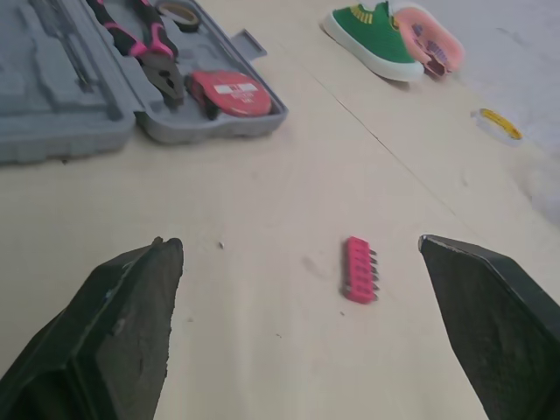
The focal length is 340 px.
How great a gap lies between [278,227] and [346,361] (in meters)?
0.09

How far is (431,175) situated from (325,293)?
222 mm

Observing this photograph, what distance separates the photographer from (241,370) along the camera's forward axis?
0.540 ft

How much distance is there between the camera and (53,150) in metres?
0.19

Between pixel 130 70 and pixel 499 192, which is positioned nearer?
pixel 130 70

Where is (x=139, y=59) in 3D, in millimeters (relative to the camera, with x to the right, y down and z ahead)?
(-111, -115, 265)

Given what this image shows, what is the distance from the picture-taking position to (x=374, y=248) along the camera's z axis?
254mm

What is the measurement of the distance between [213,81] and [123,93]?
0.240 feet

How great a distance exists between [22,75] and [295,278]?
0.21 m

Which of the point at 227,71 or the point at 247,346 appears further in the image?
the point at 227,71

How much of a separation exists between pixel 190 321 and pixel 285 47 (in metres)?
0.37

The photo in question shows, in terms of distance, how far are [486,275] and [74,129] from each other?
0.21m

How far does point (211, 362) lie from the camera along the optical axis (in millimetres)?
161

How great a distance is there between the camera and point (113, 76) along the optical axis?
0.24 meters

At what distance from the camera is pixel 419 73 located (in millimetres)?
494

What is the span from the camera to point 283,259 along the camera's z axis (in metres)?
0.22

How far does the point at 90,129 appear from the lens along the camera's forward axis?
198 mm

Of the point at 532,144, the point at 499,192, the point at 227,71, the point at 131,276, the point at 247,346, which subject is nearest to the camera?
the point at 131,276

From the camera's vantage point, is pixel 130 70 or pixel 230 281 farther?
pixel 130 70

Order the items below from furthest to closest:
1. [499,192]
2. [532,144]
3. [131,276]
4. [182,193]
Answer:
[532,144]
[499,192]
[182,193]
[131,276]

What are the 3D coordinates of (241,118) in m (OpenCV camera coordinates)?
(-0.032, -0.069, 0.263)

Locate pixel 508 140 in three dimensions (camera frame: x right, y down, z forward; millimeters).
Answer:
(359, -109, 545)

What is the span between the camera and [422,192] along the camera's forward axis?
33.6 cm
